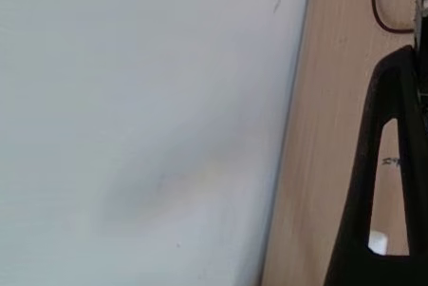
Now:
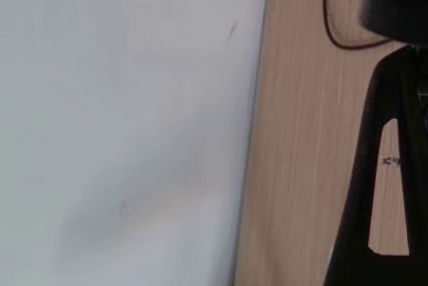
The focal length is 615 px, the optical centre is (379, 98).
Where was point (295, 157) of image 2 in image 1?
[334, 140]
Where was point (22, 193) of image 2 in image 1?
[64, 160]
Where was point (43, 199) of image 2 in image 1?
[84, 167]
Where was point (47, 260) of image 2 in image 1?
[86, 229]
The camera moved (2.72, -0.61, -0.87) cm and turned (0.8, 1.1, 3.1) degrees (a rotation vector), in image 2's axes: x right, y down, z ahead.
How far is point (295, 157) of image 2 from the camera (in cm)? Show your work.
In image 1: (334, 140)
Lens distortion: small
Corrected for the turn = (334, 140) rotated by (-0.8, -1.1, -3.1) degrees = (325, 151)
Shift in x = 325 − 295 = 30 px
Pixels from centre = 325 − 379 = -54 px
Depth = (focal length × move right − pixels from centre × move ahead) / shift = (615 × 2.72 − (-54) × (-0.87)) / 30 = (1672.8 − 46.98) / 30 = 1625.82 / 30 = 54.2 cm
